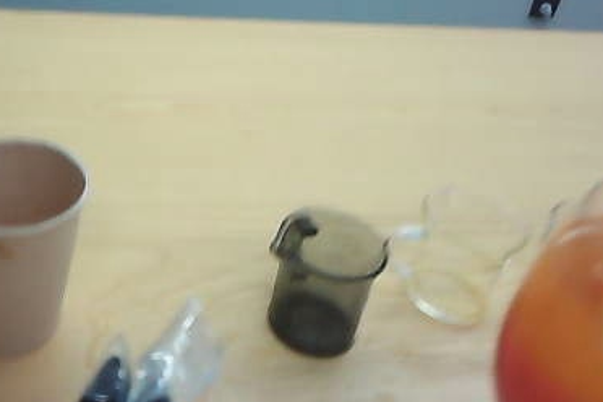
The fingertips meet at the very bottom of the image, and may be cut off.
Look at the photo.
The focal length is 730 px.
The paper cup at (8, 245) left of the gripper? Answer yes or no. yes
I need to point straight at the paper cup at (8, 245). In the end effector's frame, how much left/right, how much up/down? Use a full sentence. The gripper should go 78 millimeters to the left and 140 millimeters down.
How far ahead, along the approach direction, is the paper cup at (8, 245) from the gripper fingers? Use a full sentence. The gripper's remaining advance to be level with the paper cup at (8, 245) is 189 millimeters.
